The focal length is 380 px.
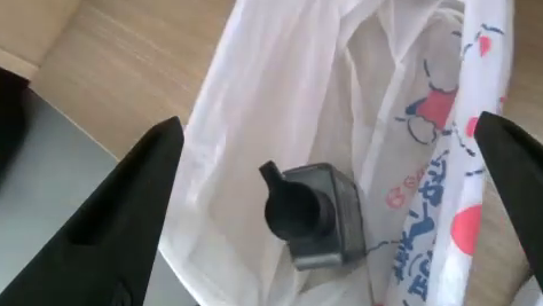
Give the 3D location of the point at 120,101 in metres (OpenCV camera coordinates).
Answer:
(-0.170, -0.059, 0.435)

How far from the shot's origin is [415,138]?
0.293 metres

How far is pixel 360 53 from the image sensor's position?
0.320 metres

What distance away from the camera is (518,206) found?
9.3 centimetres

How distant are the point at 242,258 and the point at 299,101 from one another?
5.15 inches

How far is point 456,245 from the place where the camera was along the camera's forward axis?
0.183 metres

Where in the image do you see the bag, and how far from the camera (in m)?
(277, 78), 0.284 m

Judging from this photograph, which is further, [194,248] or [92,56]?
[92,56]

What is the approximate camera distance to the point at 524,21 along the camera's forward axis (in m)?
0.294

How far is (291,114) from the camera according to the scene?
0.297 meters

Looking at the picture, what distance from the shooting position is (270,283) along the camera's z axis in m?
0.299

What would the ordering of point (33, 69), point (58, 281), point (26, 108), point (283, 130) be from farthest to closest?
point (26, 108)
point (33, 69)
point (283, 130)
point (58, 281)

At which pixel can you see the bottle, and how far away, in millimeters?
(311, 217), 192 millimeters

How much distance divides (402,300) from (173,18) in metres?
0.377

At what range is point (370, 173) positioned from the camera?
11.66 inches

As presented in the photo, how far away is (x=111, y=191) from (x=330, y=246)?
147mm

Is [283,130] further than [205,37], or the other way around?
[205,37]

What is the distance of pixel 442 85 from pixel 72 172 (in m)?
1.359

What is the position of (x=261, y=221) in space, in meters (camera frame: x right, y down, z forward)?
(-0.007, 0.054, 0.297)
